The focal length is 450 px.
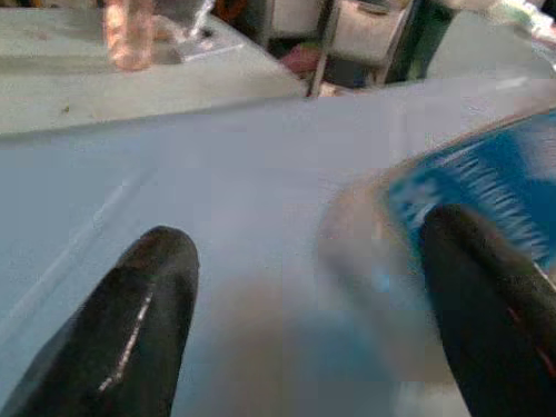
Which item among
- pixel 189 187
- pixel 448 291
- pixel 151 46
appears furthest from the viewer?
pixel 151 46

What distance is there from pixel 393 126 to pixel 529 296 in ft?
0.71

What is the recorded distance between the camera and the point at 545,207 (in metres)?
0.11

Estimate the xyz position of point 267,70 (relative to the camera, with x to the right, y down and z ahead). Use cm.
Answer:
(-2.2, -28.3, 92.4)

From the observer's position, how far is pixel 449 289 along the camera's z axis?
8.5cm

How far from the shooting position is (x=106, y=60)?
843 millimetres

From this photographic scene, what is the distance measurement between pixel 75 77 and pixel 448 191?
31.58 inches

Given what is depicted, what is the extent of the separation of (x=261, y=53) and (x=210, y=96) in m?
0.23

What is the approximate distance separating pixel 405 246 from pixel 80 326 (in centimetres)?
8.3

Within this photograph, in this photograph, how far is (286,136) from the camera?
23.2 cm

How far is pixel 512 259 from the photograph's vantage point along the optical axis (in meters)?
0.07

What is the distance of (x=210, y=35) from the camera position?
97.5 cm

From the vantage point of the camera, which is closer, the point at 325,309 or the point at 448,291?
the point at 448,291

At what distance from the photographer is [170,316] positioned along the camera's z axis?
79 millimetres

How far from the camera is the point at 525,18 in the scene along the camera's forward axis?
1177mm

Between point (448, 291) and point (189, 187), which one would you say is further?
point (189, 187)

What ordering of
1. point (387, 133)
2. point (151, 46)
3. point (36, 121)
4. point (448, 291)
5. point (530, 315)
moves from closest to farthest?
point (530, 315), point (448, 291), point (387, 133), point (36, 121), point (151, 46)

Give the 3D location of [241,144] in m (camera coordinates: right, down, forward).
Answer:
(-0.017, -0.031, 0.216)

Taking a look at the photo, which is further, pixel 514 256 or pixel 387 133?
pixel 387 133

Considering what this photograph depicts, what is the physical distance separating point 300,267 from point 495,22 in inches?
37.69

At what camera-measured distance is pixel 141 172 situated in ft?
0.60

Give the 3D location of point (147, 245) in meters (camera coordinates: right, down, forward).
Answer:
(-0.025, 0.007, 0.087)

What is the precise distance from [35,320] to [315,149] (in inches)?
5.82
